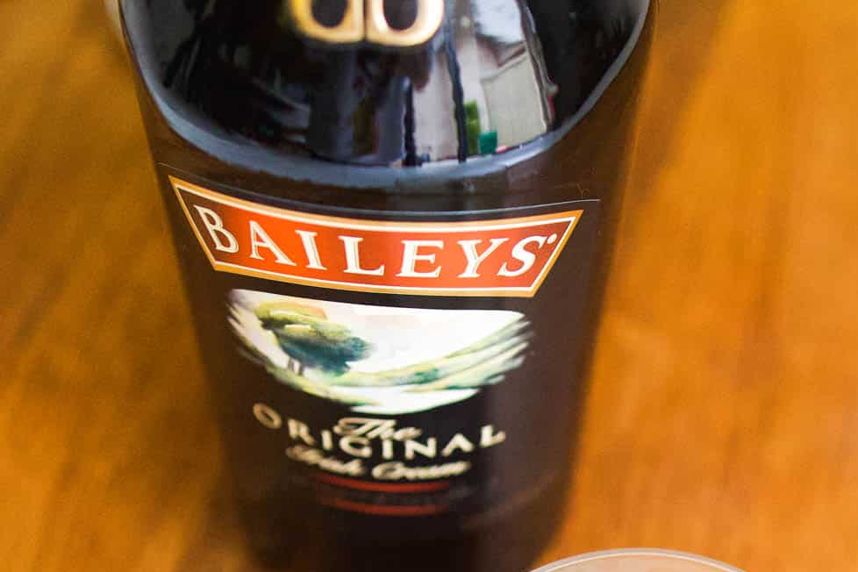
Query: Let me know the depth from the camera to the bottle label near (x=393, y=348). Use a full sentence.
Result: The bottle label near (x=393, y=348) lies at roughly 405mm from the camera.
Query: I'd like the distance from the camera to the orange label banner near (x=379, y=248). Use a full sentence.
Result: The camera's distance to the orange label banner near (x=379, y=248) comes out to 388mm.
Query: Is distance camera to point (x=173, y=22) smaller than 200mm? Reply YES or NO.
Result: NO
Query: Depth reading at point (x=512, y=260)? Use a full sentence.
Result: The picture puts point (x=512, y=260) at a depth of 401mm.
